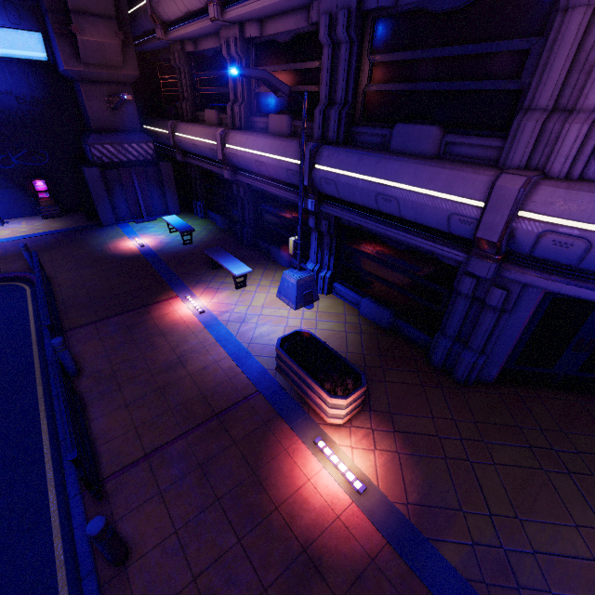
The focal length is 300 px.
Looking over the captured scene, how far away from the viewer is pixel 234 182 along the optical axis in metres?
12.8

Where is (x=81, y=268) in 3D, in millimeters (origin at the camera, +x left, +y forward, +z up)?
(8321, 11453, 1127)

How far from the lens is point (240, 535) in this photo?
4.54 m

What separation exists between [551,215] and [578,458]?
4807mm

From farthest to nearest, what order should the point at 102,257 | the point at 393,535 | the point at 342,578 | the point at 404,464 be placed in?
1. the point at 102,257
2. the point at 404,464
3. the point at 393,535
4. the point at 342,578

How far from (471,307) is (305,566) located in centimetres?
579

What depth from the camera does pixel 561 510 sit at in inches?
195

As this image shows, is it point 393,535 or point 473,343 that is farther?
point 473,343

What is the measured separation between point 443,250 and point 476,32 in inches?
153

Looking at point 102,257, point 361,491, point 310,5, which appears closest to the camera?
point 361,491

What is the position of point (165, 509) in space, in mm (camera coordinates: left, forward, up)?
(2114, 4781, -3414)

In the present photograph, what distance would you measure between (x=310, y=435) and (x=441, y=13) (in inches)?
335

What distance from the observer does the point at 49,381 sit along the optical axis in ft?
23.3

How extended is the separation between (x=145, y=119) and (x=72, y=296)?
41.3 ft

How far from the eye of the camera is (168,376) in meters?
7.11

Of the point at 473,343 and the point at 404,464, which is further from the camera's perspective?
the point at 473,343

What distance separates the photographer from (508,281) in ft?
19.0

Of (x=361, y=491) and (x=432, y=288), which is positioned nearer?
(x=361, y=491)

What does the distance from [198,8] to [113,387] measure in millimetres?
12358

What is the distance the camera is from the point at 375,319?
9.05m

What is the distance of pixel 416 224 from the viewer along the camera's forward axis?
6547 millimetres

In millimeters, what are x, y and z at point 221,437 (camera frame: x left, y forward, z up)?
(1490, 5852, -2752)

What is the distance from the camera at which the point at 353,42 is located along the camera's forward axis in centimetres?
685
